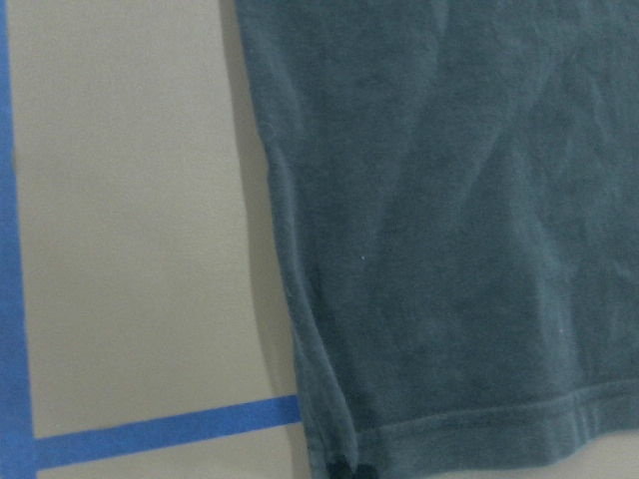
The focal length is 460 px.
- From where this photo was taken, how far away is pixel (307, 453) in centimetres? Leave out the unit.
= 16.6
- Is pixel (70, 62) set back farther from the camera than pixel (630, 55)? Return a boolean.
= false
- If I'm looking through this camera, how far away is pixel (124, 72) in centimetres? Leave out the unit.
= 16.1
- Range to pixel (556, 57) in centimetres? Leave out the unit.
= 20.1
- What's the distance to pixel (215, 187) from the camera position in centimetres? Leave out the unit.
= 16.5
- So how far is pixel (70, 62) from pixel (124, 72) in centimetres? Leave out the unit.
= 1.7
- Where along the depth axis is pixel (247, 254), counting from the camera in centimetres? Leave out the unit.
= 16.6
